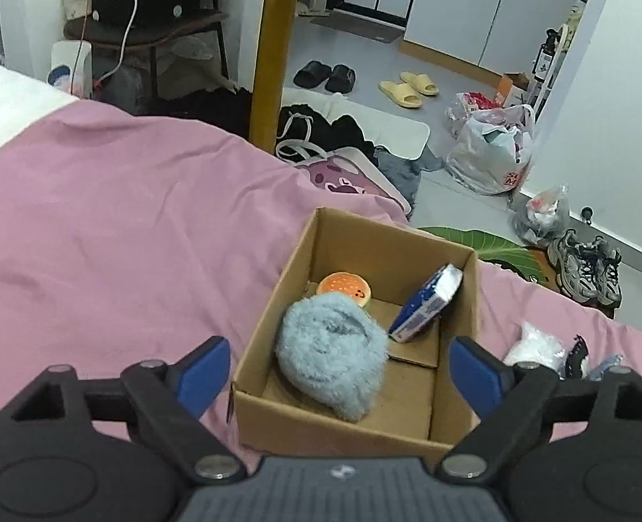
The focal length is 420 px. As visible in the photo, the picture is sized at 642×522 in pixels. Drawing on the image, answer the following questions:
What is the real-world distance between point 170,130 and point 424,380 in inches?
17.70

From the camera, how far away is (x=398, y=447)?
22.9 cm

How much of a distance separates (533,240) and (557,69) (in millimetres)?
631

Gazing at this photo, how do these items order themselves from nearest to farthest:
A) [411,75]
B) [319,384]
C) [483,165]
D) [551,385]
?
[551,385] → [319,384] → [483,165] → [411,75]

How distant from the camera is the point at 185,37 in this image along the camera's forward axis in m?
1.310

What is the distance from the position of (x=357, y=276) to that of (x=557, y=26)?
225.2 cm

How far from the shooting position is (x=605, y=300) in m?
1.040

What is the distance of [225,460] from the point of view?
0.209 feet

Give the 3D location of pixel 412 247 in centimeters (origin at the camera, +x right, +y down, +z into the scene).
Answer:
(8.3, -1.2, 37.4)

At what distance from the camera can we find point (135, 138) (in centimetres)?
52.3

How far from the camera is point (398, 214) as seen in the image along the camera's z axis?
21.50 inches

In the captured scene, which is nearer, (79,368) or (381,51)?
(79,368)

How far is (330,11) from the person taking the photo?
2687 mm

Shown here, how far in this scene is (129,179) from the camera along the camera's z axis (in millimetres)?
481

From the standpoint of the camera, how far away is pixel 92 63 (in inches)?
40.79

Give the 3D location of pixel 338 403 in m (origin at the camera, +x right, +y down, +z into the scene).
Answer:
(0.012, 0.105, 0.299)

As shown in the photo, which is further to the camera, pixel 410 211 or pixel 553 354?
pixel 410 211

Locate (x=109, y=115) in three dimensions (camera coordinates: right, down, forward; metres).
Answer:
(-0.317, -0.212, 0.543)

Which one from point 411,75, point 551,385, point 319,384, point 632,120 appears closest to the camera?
point 551,385

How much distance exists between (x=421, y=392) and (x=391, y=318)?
3.29 inches

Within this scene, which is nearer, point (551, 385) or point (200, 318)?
point (551, 385)

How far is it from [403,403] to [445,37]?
2362mm

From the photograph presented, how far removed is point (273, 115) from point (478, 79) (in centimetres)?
168.5
